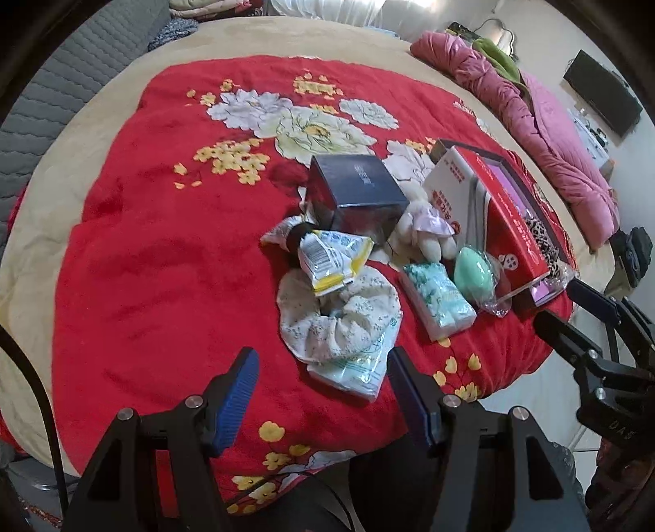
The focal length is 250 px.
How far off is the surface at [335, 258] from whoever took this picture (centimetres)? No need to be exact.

~18 centimetres

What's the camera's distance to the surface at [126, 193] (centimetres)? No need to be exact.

~21 centimetres

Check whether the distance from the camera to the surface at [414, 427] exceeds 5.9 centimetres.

Yep

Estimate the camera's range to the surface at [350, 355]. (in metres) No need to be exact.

~0.15 metres

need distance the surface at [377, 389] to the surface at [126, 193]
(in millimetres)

~327 millimetres

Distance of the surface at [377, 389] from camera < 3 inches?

Nope

